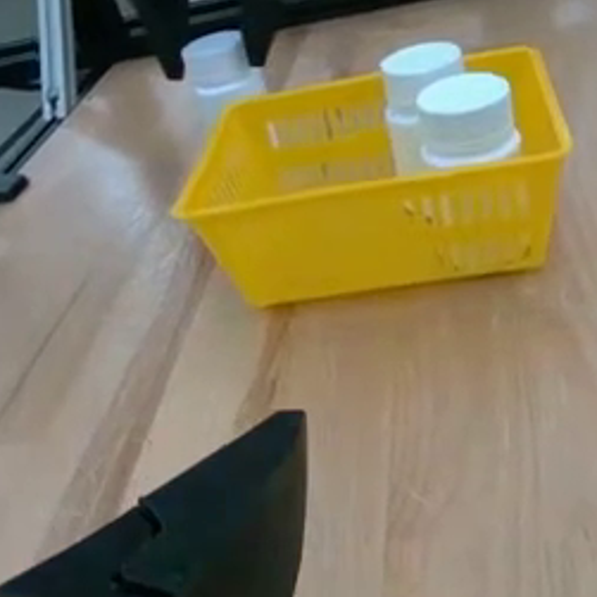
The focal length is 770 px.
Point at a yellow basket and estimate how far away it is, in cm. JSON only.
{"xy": [317, 224], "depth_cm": 30.0}
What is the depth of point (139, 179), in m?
0.477
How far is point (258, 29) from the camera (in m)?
0.413
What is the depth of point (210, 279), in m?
0.368
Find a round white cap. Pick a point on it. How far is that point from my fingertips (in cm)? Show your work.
Where the fingertips would meet: at (456, 439), depth: about 10.9 cm
Round white cap: at (422, 63), depth: about 32.9 cm
Forward = object depth - fingertip depth = 32.9 - 10.9 = 22.0 cm
Right of the fingertips: about 0.7 cm
Down from the fingertips: about -12.3 cm
Distance = sqrt(forward^2 + right^2 + down^2) = sqrt(22.0^2 + 0.7^2 + (-12.3)^2) = 25.2 cm
